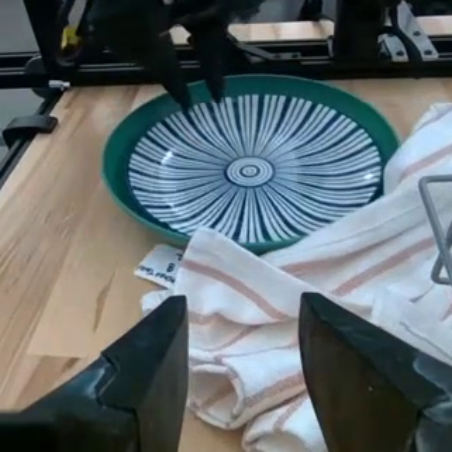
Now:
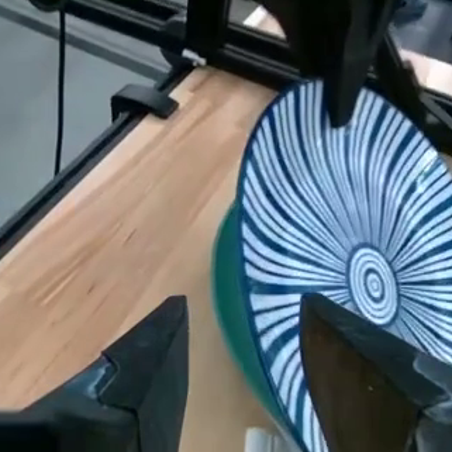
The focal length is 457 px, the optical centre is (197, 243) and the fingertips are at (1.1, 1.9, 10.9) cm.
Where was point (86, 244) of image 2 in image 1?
[15, 232]
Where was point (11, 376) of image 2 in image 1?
out of view
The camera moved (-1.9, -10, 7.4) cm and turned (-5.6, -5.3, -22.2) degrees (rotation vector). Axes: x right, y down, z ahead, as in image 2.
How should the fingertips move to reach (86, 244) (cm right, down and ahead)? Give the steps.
In image 1: (15, 232)
Lens distortion: small
With the camera's turn undone = (15, 232) rotated by (5.6, 5.3, 22.2) degrees = (85, 130)
Shift in y = 130 - 244 = -114 px
Pixels from centre = 130 - 243 = -113 px
Depth = (focal length * move down - pixels from centre * move ahead) / shift = (457 * (-10) - (-113) * 7.4) / (-114) = (-4570 - (-836.2)) / (-114) = -3733.8 / (-114) = 32.8 cm
Right of the camera = (x - centre x) * depth / focal length = (86 - 197) * 32.8 / 457 = -8.0 cm
Down from the camera = (y - centre y) * depth / focal length = (244 - 243) * 32.8 / 457 = 0.1 cm
From the fingertips = (right, down, depth) - fingertips = (-8.0, 0.1, 32.8) - (1.1, 1.9, 10.9) = (-9.1, -1.8, 21.9) cm
Between the fingers? no
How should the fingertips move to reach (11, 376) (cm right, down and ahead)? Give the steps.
In image 1: out of view, so can't triangulate
Depth: about 26.1 cm
Right of the camera = (x - centre x) * depth / focal length = (11 - 197) * 26.1 / 457 = -10.6 cm
Down from the camera = (y - centre y) * depth / focal length = (376 - 243) * 26.1 / 457 = 7.6 cm
From the fingertips = (right, down, depth) - fingertips = (-10.6, 7.6, 26.1) - (1.1, 1.9, 10.9) = (-11.7, 5.7, 15.2) cm
Between the fingers? no
